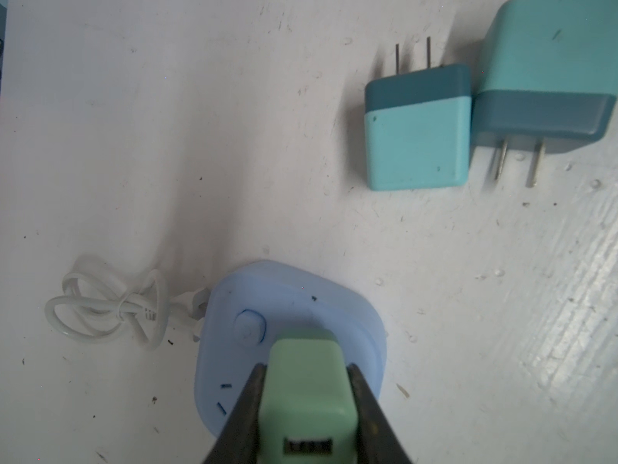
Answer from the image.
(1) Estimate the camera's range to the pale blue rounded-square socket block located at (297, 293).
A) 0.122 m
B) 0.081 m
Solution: A) 0.122 m
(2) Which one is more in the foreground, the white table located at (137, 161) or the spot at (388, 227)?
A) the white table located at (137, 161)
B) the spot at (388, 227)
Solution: B) the spot at (388, 227)
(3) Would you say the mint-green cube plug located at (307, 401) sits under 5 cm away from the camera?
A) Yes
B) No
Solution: B) No
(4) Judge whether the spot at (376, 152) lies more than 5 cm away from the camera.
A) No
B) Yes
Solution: B) Yes
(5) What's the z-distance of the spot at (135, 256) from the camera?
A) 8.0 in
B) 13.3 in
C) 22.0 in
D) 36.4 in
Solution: A) 8.0 in
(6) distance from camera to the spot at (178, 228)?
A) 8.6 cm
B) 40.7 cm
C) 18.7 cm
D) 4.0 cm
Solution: C) 18.7 cm
